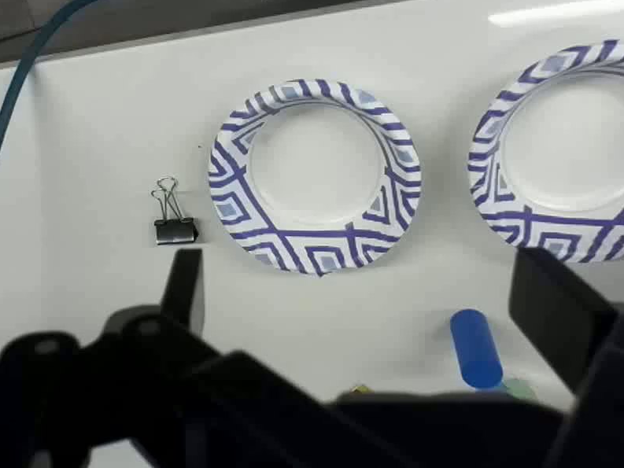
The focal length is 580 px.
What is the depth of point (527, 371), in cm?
50.2
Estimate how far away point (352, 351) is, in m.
0.525
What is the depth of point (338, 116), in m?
0.418
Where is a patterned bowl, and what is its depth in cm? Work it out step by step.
Location: (302, 245)
Endpoints: (211, 196), (417, 156)
Size in pixels = sqrt((417 - 211)**2 + (196 - 156)**2) = 210 px
True size ~ 15.0 cm
Depth = focal length * true size / size in pixels = 580 * 15.0 / 210 = 41.4 cm
